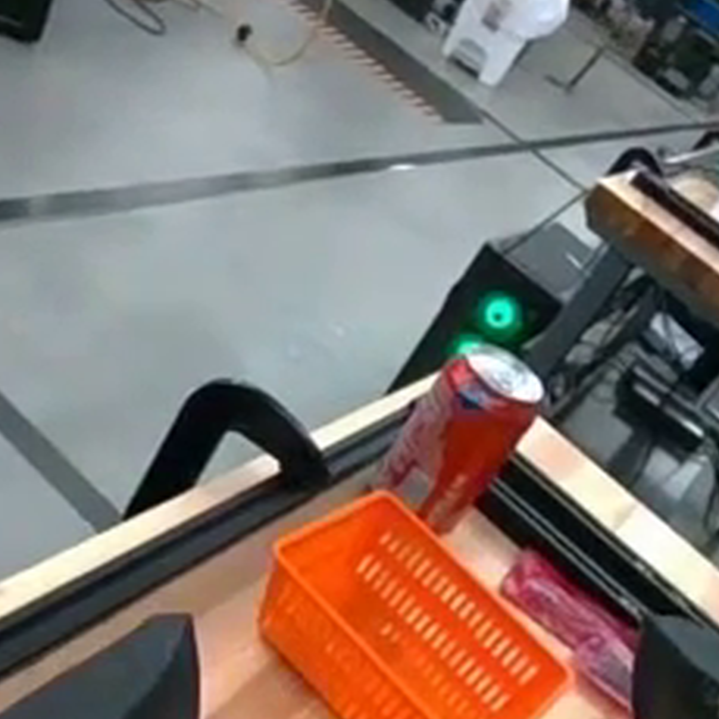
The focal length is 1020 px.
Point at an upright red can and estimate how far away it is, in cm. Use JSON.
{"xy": [461, 436], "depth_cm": 62.0}
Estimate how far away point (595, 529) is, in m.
0.763
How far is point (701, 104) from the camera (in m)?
5.628
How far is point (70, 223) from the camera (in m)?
2.480
